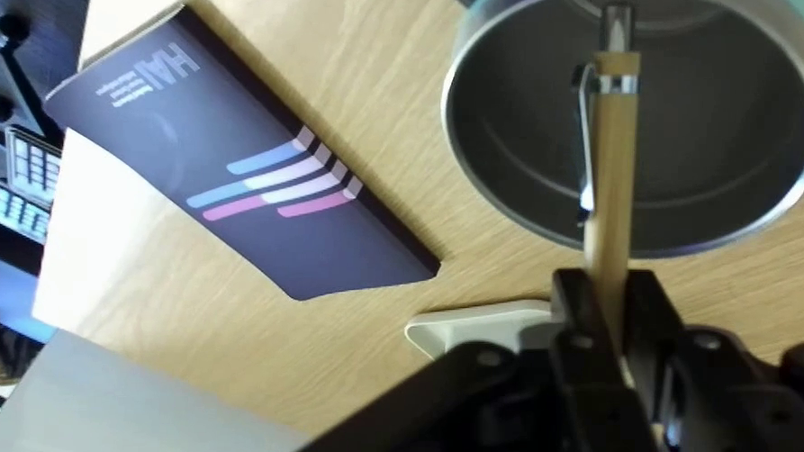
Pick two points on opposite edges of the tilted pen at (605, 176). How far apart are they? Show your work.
Physical size ~ 1.1 cm
Edges: (585, 176), (633, 178)
Size in the image = sqrt((633 - 585)**2 + (178 - 176)**2) = 48 px
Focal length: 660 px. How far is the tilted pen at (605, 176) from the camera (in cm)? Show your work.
Depth = focal length * physical size / size in the image = 660 * 1.1 / 48 = 15.1 cm
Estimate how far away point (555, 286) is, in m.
0.165
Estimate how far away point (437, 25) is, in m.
0.285
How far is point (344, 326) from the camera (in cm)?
55.7
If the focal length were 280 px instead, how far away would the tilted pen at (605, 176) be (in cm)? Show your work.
Depth = focal length * physical size / size in the image = 280 * 1.1 / 48 = 6.4 cm
